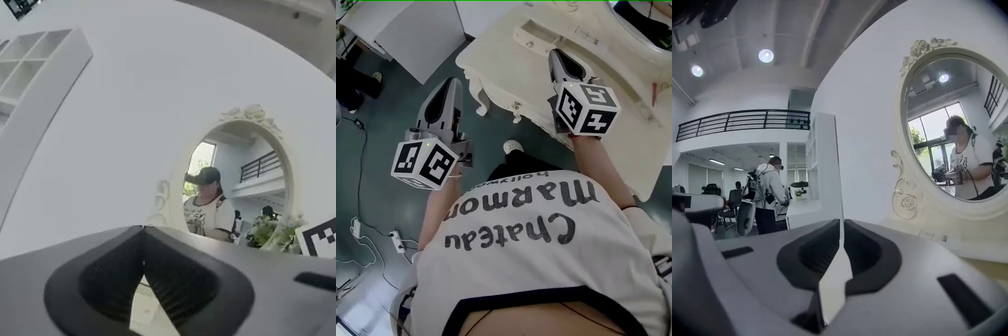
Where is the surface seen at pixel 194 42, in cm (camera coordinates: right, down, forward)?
(20.7, -85.3, 99.0)

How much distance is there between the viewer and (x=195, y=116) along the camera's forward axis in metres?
0.823

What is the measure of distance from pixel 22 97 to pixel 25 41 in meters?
0.827

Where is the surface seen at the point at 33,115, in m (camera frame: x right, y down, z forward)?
(-0.727, -0.267, 0.722)

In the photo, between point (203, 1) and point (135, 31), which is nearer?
point (135, 31)

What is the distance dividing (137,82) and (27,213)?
3.132 feet

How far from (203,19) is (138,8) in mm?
643

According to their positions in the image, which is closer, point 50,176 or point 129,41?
point 50,176

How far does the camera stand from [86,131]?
2.703 ft

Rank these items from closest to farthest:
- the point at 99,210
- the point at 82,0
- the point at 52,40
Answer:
1. the point at 99,210
2. the point at 52,40
3. the point at 82,0

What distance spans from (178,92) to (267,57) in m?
0.711

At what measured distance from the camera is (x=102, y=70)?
3.098ft

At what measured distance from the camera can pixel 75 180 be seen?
0.755m

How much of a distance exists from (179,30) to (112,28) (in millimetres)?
568

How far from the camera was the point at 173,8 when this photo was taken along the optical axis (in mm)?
1141

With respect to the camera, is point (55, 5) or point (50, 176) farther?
point (55, 5)

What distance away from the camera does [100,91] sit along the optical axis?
0.897m

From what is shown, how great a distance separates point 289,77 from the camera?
912 millimetres

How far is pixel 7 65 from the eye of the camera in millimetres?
766

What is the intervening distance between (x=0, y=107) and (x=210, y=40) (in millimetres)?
1540

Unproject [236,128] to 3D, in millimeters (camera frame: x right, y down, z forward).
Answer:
(330, -180, 780)

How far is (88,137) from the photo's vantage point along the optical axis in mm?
815

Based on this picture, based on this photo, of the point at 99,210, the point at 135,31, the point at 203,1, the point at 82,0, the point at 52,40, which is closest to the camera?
the point at 99,210
